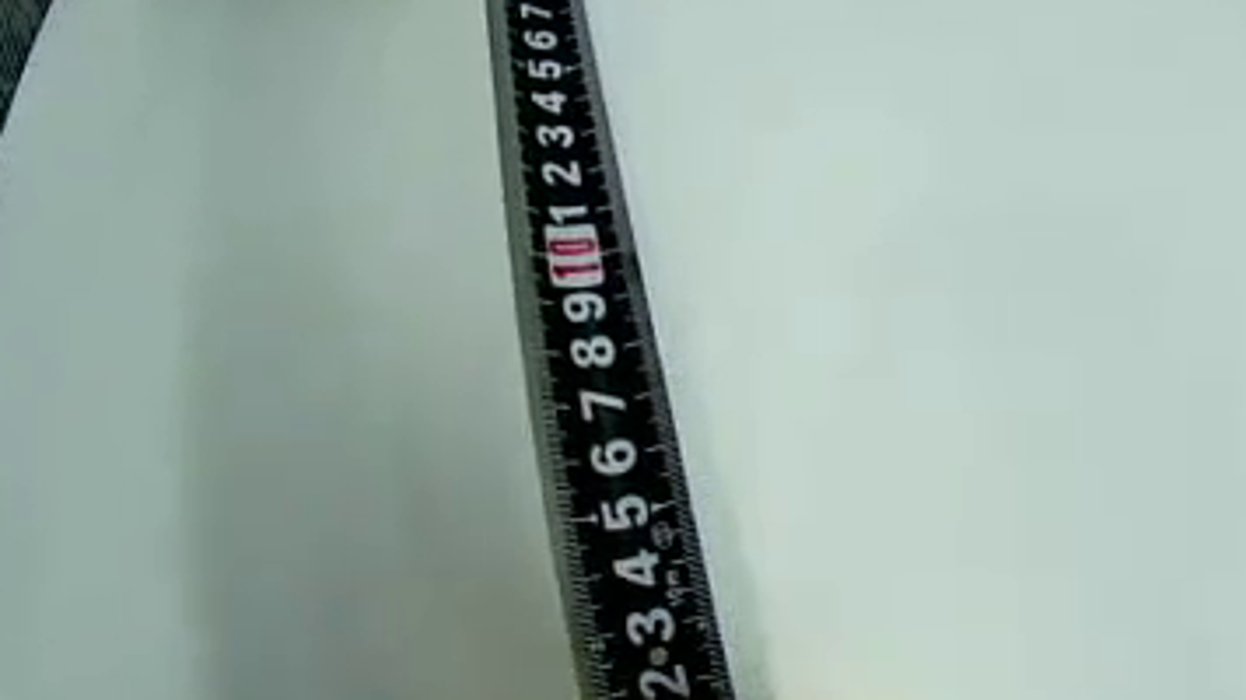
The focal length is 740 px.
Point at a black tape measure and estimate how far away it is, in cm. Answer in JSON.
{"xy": [631, 565], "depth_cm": 12.1}
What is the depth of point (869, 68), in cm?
16.4
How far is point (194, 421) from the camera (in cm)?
14.2
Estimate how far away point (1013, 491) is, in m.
0.137
